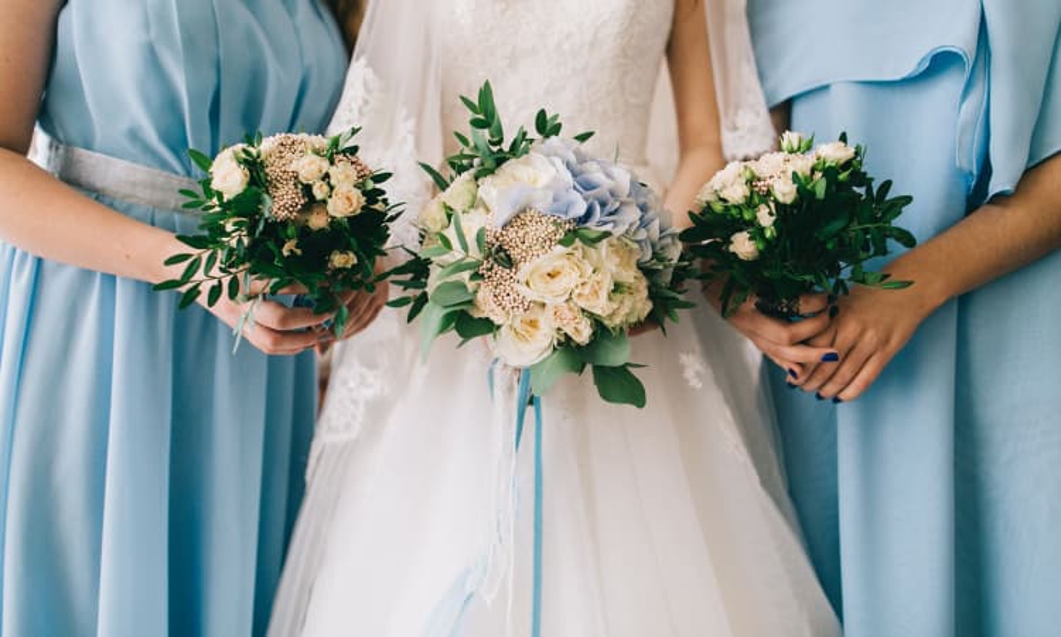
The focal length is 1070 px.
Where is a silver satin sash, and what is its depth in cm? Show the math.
Location: (111, 176)
Opposite edges: (30, 150), (197, 211)
Apparent span = sqrt((197 - 30)**2 + (211 - 150)**2) = 178 px
True span ~ 20.4 cm
Depth = focal length * true span / apparent span = 1070 * 20.4 / 178 = 122.6 cm
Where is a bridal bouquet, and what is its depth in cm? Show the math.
Location: (545, 256)
Opposite edges: (426, 166), (644, 389)
Apparent span = sqrt((644 - 426)**2 + (389 - 166)**2) = 312 px
True span ~ 31.2 cm
Depth = focal length * true span / apparent span = 1070 * 31.2 / 312 = 107.0 cm
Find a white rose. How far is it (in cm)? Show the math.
Location: (518, 176)
Opposite edges: (480, 200), (555, 166)
Apparent span = sqrt((555 - 480)**2 + (200 - 166)**2) = 82 px
True span ~ 8.3 cm
Depth = focal length * true span / apparent span = 1070 * 8.3 / 82 = 108.3 cm
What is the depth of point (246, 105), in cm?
127.7
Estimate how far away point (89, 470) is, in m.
1.194
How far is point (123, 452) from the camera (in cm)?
117.1
